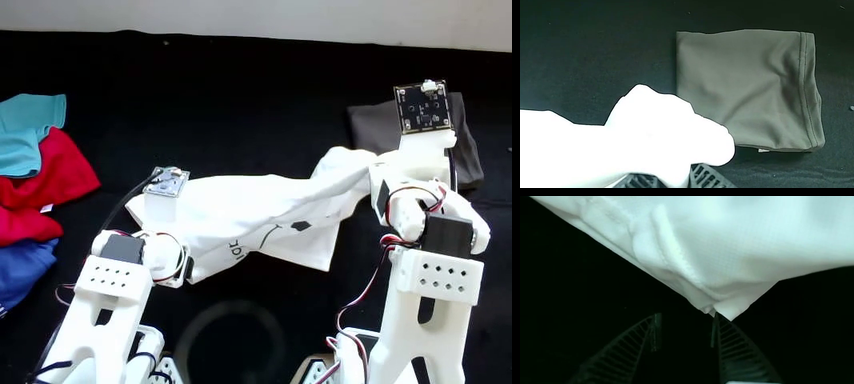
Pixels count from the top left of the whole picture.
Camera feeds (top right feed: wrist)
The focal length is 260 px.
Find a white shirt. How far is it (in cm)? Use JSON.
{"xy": [666, 139], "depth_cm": 12.5}
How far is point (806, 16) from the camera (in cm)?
39.4
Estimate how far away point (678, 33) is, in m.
0.333
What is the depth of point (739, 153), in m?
0.309
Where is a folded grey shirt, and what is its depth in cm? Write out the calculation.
Location: (746, 87)
Edges: (676, 90), (818, 90)
Size in the image = 818 − 676 = 142 px
Actual size ≈ 17.1 cm
Depth = focal length × actual size ÷ size in the image = 260 × 17.1 ÷ 142 = 31.3 cm
